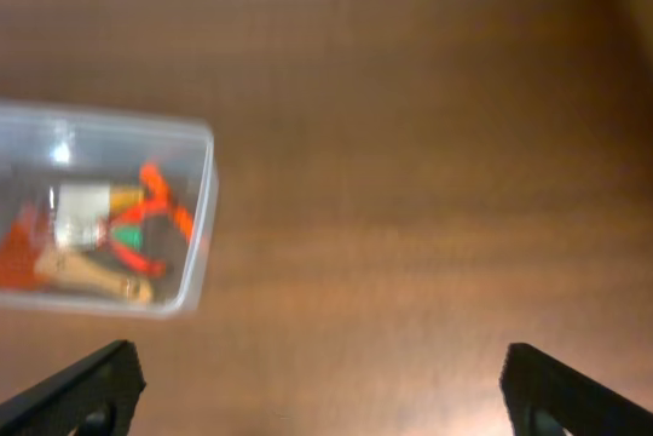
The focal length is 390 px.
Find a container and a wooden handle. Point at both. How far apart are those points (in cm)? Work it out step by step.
Container: pixel (71, 187), depth ≈ 42.6 cm
Wooden handle: pixel (63, 265), depth ≈ 41.7 cm
Gap across the image ≈ 8.5 cm
Depth gap = 42.6 - 41.7 = 0.9 cm
Straight-line distance = √(gap across the image² + depth gap²) = √(8.5² + 0.9²) = 8.5 cm
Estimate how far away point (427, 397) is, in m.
0.410
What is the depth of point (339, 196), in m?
0.484
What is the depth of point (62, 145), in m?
0.437
